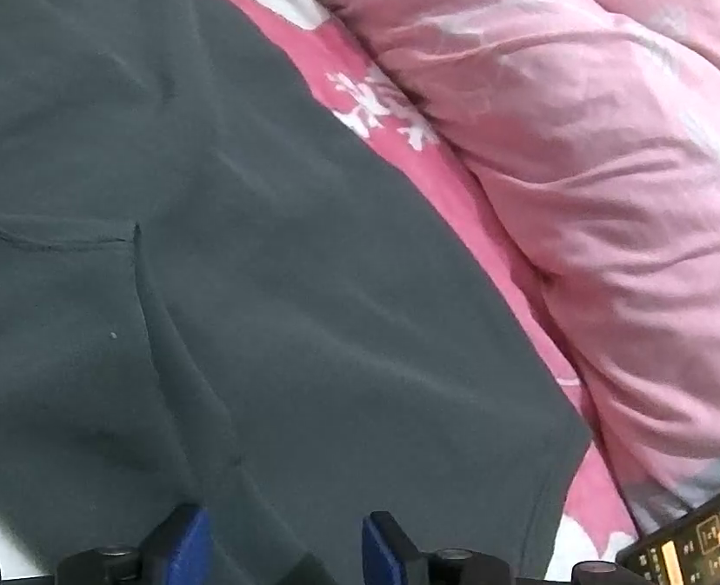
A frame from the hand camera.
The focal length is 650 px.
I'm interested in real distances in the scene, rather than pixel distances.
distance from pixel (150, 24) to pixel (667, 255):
31 cm
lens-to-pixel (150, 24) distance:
26 cm
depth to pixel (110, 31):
24 cm
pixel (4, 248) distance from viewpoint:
13 cm
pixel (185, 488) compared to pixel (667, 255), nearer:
Pixel (185, 488)
